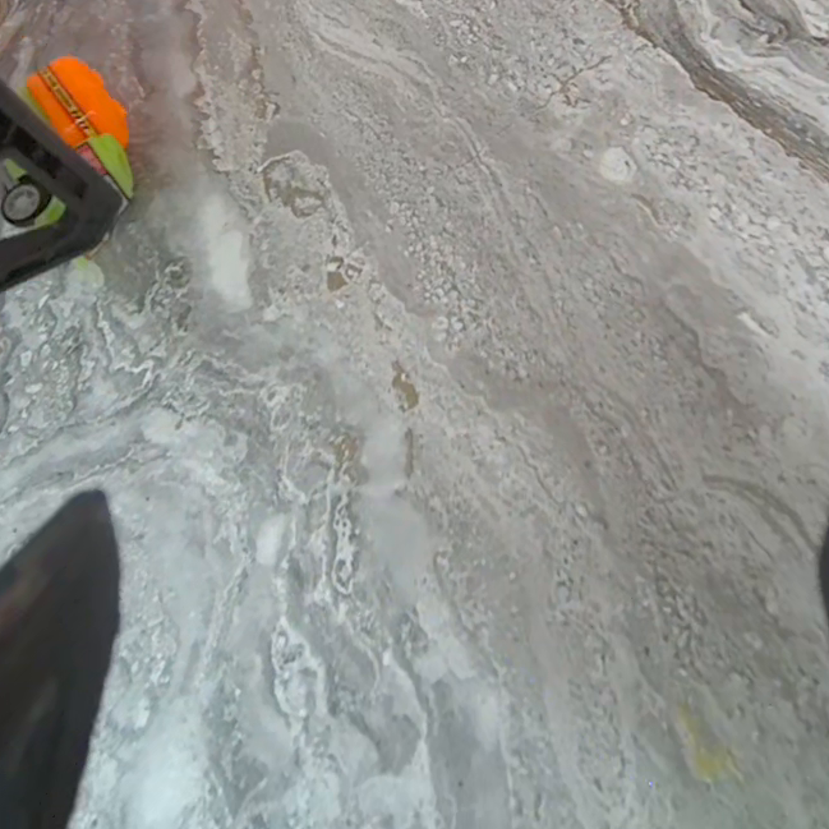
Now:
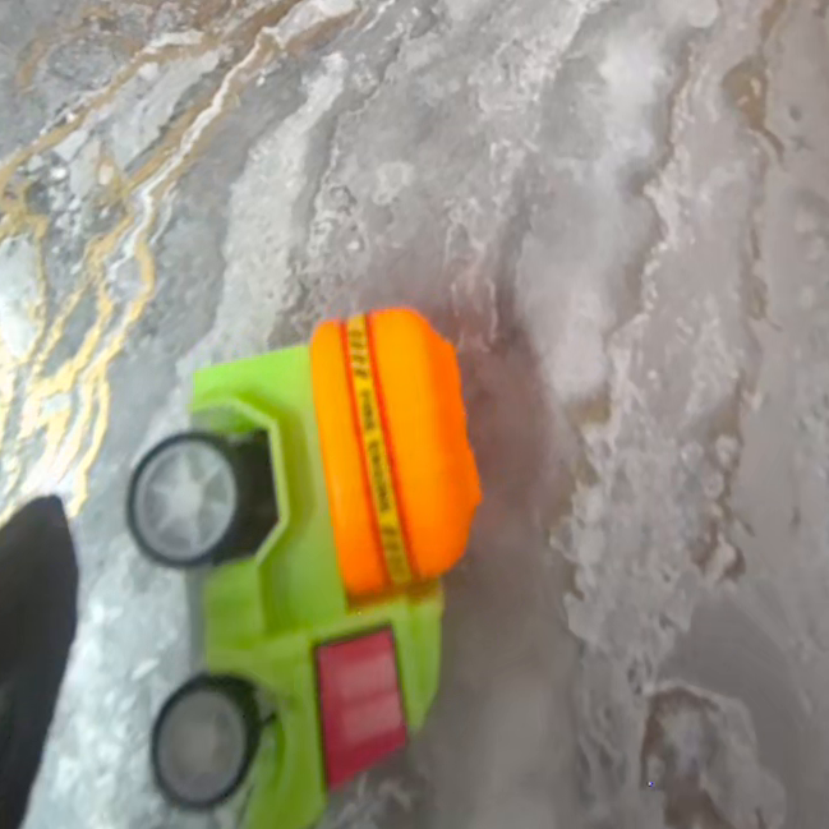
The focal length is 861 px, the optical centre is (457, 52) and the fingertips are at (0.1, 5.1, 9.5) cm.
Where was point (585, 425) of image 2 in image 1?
[195, 101]
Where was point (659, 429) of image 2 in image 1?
[227, 84]
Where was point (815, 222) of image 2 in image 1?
out of view
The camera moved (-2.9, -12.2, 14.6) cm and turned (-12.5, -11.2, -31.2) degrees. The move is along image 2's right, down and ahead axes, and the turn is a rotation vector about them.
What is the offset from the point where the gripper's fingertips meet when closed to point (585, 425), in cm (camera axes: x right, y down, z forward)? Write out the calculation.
Same point in image 1: (195, 101)
Lens distortion: small
With the camera's turn undone = (195, 101) rotated by (12.5, 11.2, 31.2) degrees = (421, -175)
Shift in y = -175 - 425 = -600 px
Pixels from centre = -175 - 52 = -227 px
Depth = (focal length · move down - pixels from centre · move ahead) / shift = (861 · (-12.2) - (-227) · 14.6) / (-600) = (-10504.2 - (-3314.2)) / (-600) = -7190 / (-600) = 12.0 cm
Right of the camera ≈ 1.8 cm
Down from the camera ≈ 4.9 cm
From the fingertips = (right, down, depth) - fingertips = (1.8, 4.9, 12.0) - (0.1, 5.1, 9.5) = (1.7, -0.2, 2.5) cm
Is that point where the fingertips would close? no
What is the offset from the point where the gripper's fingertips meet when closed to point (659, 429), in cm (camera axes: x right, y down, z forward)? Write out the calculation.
Same point in image 1: (227, 84)
Lens distortion: small
With the camera's turn undone = (227, 84) rotated by (12.5, 11.2, 31.2) degrees = (456, -175)
Shift in y = -175 - 429 = -604 px
Pixels from centre = -175 - 52 = -227 px
Depth = (focal length · move down - pixels from centre · move ahead) / shift = (861 · (-12.2) - (-227) · 14.6) / (-604) = (-10504.2 - (-3314.2)) / (-604) = -7190 / (-604) = 11.9 cm
Right of the camera ≈ 2.8 cm
Down from the camera ≈ 4.9 cm
From the fingertips = (right, down, depth) - fingertips = (2.8, 4.9, 11.9) - (0.1, 5.1, 9.5) = (2.7, -0.2, 2.4) cm
Is that point where the fingertips would close? no
